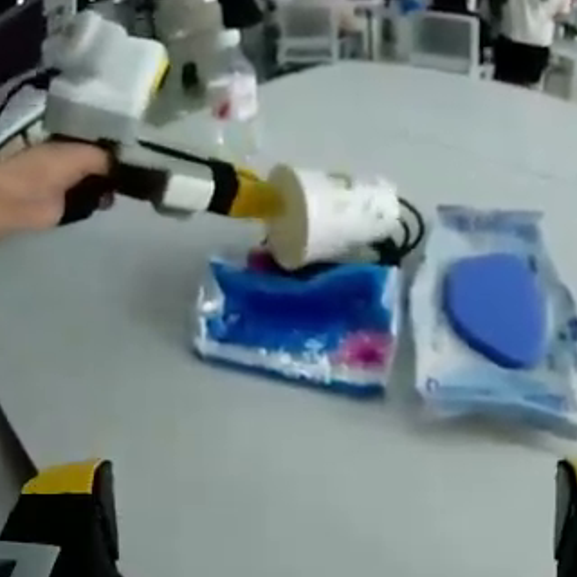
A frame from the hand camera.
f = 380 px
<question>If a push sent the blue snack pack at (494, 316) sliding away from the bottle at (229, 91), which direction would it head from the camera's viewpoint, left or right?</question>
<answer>right</answer>
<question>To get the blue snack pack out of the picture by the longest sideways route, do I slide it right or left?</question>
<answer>left</answer>
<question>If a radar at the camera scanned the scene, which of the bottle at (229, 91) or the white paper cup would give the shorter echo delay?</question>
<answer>the white paper cup</answer>
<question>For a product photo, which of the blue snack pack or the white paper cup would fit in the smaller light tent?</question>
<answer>the white paper cup</answer>
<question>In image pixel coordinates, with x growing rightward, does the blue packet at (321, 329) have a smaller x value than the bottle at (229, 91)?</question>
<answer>no</answer>
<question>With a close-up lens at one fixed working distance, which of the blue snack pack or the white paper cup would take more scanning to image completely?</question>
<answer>the blue snack pack</answer>
